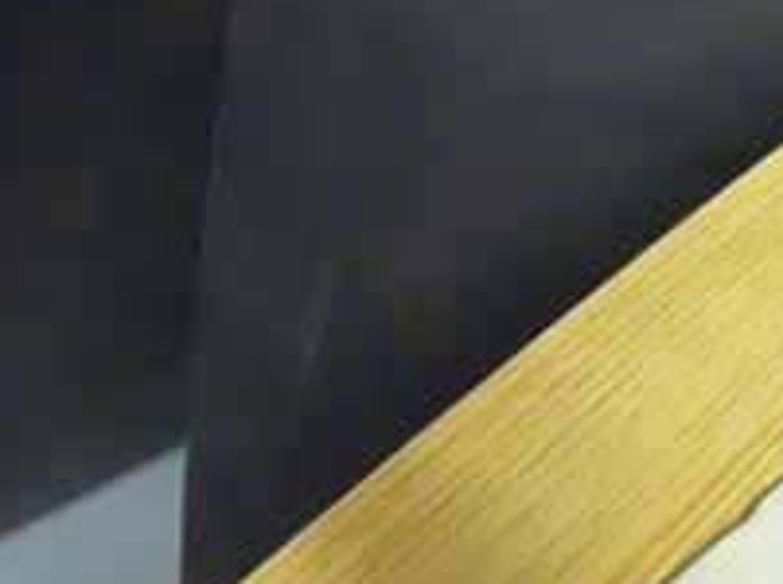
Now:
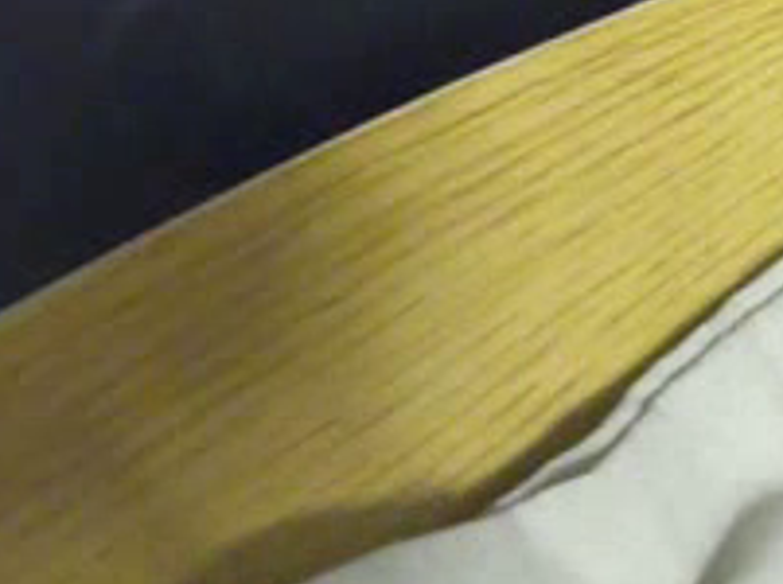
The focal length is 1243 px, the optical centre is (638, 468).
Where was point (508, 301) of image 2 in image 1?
[492, 576]
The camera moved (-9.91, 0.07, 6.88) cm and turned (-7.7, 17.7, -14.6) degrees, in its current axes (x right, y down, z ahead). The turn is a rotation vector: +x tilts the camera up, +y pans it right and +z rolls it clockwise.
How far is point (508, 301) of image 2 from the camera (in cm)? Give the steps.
Same point in image 1: (492, 576)
Lens distortion: too large to triangulate
Depth by eye ≈ 19.3 cm
